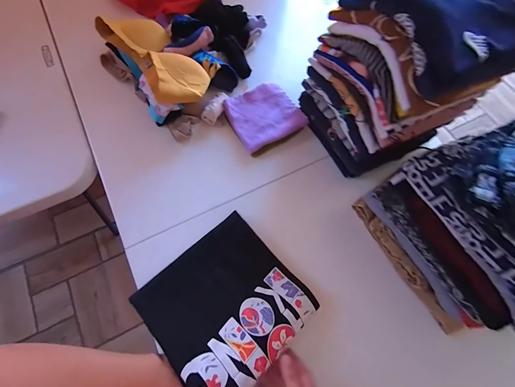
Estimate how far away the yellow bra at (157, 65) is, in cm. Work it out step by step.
Opposite edges: (96, 17), (203, 96)
True span ≈ 29.9 cm
Apparent span = sqrt((203 - 96)^2 + (96 - 17)^2) = 133 px
Focal length ≈ 270 px
Depth = focal length * true span / apparent span = 270 * 29.9 / 133 = 60.7 cm
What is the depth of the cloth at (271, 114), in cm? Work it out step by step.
Opposite edges: (233, 129), (291, 99)
True span ≈ 15.3 cm
Apparent span = sqrt((291 - 233)^2 + (129 - 99)^2) = 65 px
Depth = focal length * true span / apparent span = 270 * 15.3 / 65 = 63.6 cm
